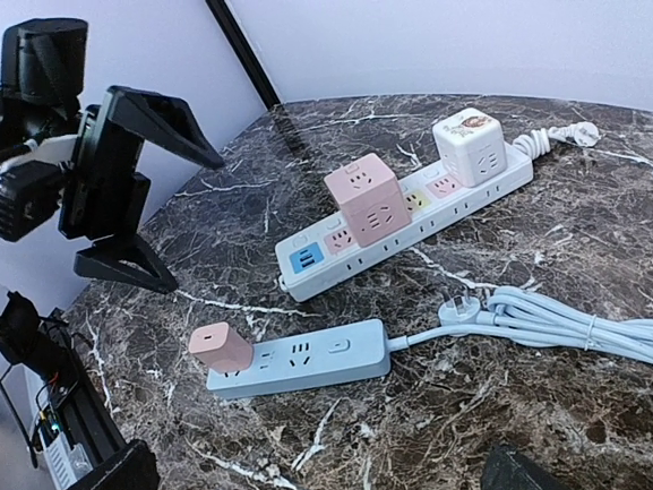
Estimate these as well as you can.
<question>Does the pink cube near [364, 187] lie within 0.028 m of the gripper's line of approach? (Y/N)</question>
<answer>N</answer>
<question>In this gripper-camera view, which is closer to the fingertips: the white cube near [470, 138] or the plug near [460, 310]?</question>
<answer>the plug</answer>
